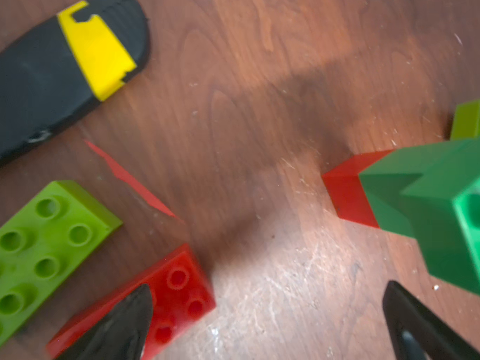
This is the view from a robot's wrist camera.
| alignment offset from the tool axis to the black-and-yellow utility knife near [61, 69] | left 9.5 cm and up 7.2 cm |
